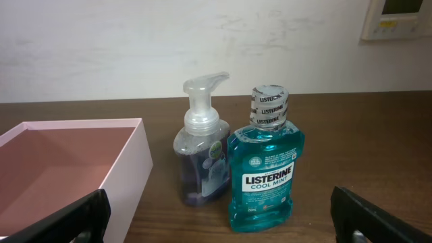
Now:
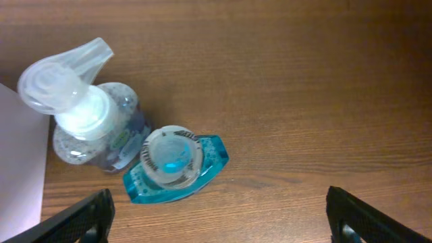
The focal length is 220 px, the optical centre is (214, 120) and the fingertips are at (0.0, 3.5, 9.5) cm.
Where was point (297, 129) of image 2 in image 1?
[369, 187]
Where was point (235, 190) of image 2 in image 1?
[314, 233]
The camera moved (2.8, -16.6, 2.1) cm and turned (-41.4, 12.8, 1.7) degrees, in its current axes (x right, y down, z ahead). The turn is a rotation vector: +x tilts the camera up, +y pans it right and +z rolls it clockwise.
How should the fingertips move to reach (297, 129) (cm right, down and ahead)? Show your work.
In image 1: (369, 187)
Lens distortion: small
Corrected for the turn = (369, 187) rotated by (41.4, -12.8, -1.7) degrees = (309, 17)
Shift in y = 17 - 129 = -112 px
Pixels from centre = 17 - 120 = -103 px
Depth = (focal length * move down - pixels from centre * move ahead) / shift = (220 * (-16.6) - (-103) * 2.1) / (-112) = (-3652 - (-216.3)) / (-112) = -3435.7 / (-112) = 30.7 cm
Right of the camera: about 11.7 cm
Down from the camera: about 1.2 cm
From the fingertips = (right, down, depth) - fingertips = (11.7, 1.2, 30.7) - (0.0, 3.5, 9.5) = (11.7, -2.3, 21.2) cm
Is that point where the fingertips would close? no
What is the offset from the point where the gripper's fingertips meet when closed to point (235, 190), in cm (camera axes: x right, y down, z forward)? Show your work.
In image 1: (314, 233)
Lens distortion: small
Corrected for the turn = (314, 233) rotated by (41.4, -12.8, -1.7) degrees = (253, 60)
Shift in y = 60 - 190 = -130 px
Pixels from centre = 60 - 120 = -60 px
Depth = (focal length * move down - pixels from centre * move ahead) / shift = (220 * (-16.6) - (-60) * 2.1) / (-130) = (-3652 - (-126)) / (-130) = -3526 / (-130) = 27.1 cm
Right of the camera = (x - centre x) * depth / focal length = (235 - 214) * 27.1 / 220 = 2.6 cm
Down from the camera = (y - centre y) * depth / focal length = (190 - 120) * 27.1 / 220 = 8.6 cm
From the fingertips = (right, down, depth) - fingertips = (2.6, 8.6, 27.1) - (0.0, 3.5, 9.5) = (2.6, 5.1, 17.6) cm
Is that point where the fingertips would close? no
